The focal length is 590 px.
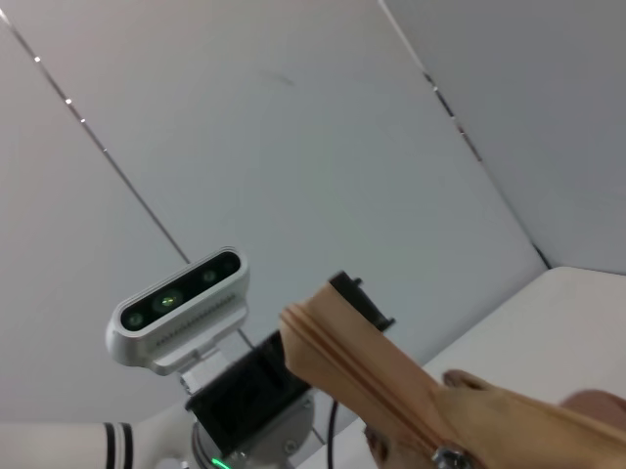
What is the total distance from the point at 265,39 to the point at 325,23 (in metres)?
0.085

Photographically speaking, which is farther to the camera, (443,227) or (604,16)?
(443,227)

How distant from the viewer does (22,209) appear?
0.732 m

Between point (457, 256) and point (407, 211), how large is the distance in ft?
0.333

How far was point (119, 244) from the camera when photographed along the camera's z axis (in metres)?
0.757

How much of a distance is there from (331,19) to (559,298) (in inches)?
18.78

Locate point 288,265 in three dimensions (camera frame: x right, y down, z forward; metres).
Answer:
(-0.043, 0.040, 0.809)

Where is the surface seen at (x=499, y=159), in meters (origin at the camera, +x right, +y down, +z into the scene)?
(0.253, -0.108, 0.839)

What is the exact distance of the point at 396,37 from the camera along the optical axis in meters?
0.828

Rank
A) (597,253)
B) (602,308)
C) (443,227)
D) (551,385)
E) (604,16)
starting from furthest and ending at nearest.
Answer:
(443,227), (597,253), (602,308), (551,385), (604,16)

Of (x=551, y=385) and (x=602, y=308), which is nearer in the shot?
(x=551, y=385)

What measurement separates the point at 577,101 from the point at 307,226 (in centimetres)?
36.4

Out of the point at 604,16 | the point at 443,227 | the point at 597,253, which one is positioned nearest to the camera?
the point at 604,16

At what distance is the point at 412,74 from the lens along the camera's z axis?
0.836 m

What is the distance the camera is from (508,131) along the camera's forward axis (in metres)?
0.787

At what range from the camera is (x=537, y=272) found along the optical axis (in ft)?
2.912

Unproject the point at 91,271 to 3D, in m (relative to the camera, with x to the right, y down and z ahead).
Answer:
(-0.287, 0.044, 0.751)

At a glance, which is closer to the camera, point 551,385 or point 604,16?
point 604,16

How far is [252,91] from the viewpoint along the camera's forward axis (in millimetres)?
788

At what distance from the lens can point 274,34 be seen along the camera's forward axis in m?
0.791

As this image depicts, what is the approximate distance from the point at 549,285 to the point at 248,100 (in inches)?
18.91

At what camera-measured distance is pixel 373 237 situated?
2.742 feet

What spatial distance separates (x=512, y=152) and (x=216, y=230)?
41.1 centimetres
